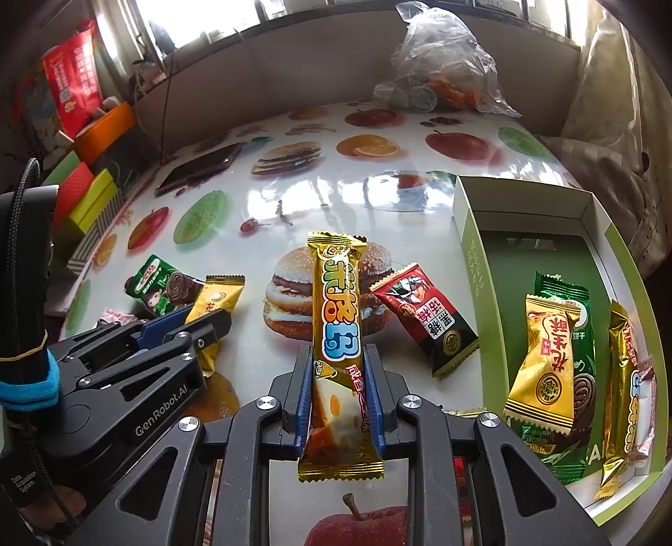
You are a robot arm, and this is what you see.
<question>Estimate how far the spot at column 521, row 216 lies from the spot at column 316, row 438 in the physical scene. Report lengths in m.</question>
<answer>0.221</answer>
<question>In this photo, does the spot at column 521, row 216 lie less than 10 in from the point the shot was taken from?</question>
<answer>yes</answer>
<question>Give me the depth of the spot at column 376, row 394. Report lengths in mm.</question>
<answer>85</answer>
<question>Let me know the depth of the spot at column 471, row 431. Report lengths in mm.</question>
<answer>64</answer>
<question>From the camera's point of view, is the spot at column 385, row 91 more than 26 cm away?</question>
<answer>yes</answer>
